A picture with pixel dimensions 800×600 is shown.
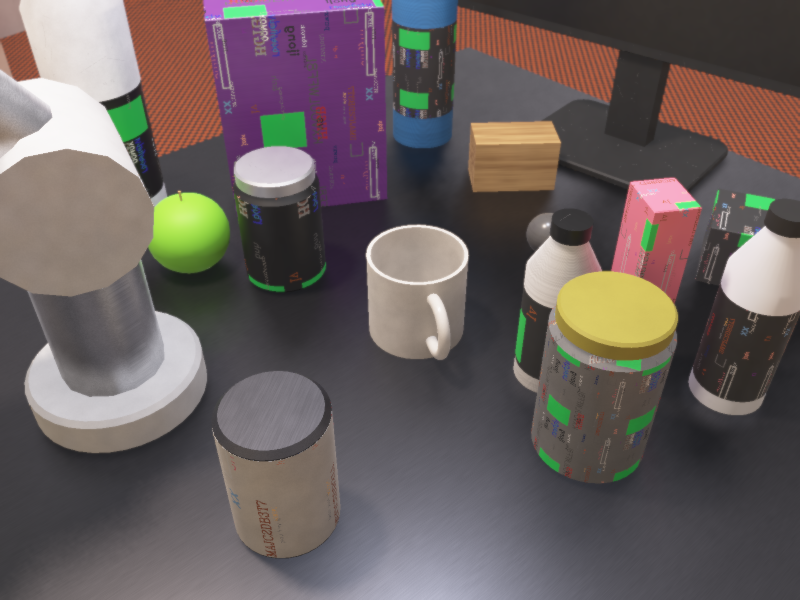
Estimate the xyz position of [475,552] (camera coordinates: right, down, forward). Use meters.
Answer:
(0.051, 0.171, 0.520)

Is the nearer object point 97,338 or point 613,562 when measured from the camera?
point 613,562

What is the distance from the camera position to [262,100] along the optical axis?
0.765m

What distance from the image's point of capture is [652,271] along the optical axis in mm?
556

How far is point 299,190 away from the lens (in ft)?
2.214

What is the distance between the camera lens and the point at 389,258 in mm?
690

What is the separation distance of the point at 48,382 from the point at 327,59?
0.394 metres

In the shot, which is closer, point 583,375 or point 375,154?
point 583,375

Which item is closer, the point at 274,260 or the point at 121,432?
the point at 121,432

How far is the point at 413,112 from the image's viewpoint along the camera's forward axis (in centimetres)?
93.4

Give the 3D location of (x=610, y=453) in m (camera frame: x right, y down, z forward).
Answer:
(0.147, 0.107, 0.535)

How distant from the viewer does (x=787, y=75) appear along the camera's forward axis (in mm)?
785

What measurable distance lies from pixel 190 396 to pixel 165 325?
0.076m

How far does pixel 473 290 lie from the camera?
2.428ft

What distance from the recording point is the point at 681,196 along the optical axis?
21.16 inches

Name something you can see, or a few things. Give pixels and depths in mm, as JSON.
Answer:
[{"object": "bottle", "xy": [751, 316], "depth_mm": 555}, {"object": "jar", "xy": [280, 218], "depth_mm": 679}]

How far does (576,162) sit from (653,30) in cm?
16.5

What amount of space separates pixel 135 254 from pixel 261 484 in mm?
173
